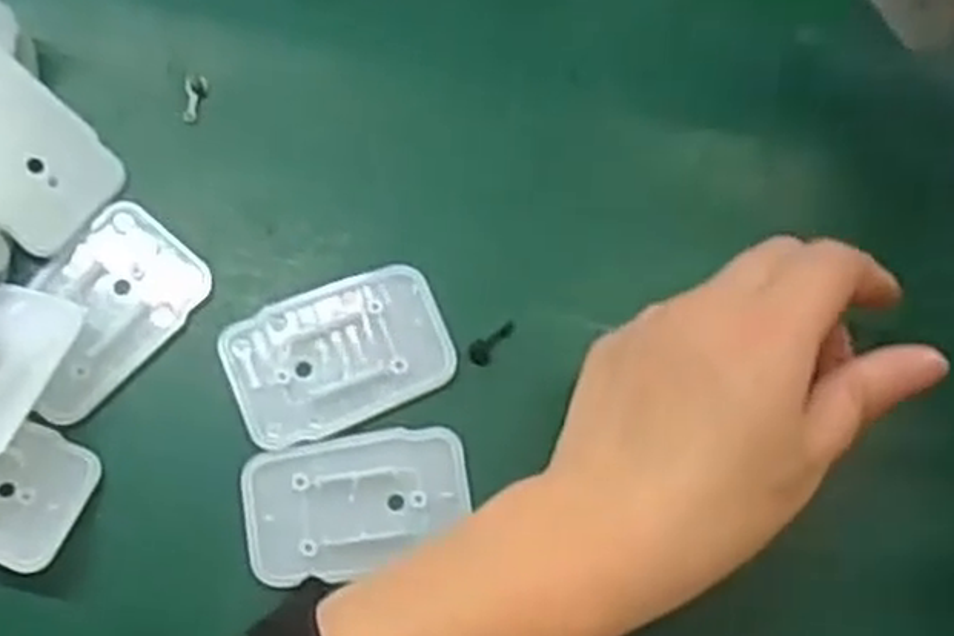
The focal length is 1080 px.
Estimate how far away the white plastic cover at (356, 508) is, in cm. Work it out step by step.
Edges: (244, 528), (468, 485)
Actual size ≈ 7.2 cm
Apparent size = √((468 − 244)² + (528 − 485)²) = 228 px
Depth = focal length × actual size ÷ apparent size = 1080 × 7.2 ÷ 228 = 34.1 cm
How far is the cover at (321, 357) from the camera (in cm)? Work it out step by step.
Edges: (233, 397), (442, 316)
Actual size ≈ 7.2 cm
Apparent size = √((442 − 233)² + (397 − 316)²) = 224 px
Depth = focal length × actual size ÷ apparent size = 1080 × 7.2 ÷ 224 = 34.7 cm
